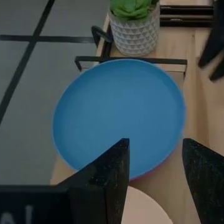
The distance separating the blue plate seen at (118,118) from the fingertips is 211 millimeters.
